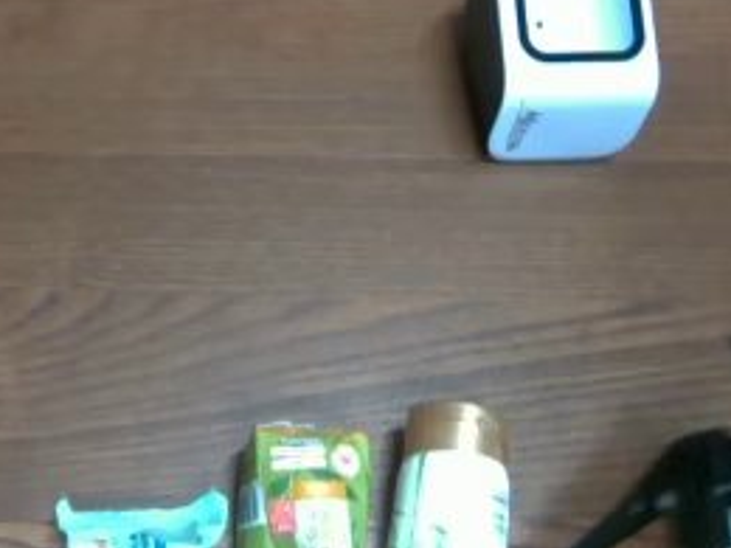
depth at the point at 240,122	53 cm
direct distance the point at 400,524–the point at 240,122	25 cm
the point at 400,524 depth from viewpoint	41 cm
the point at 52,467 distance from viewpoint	42 cm
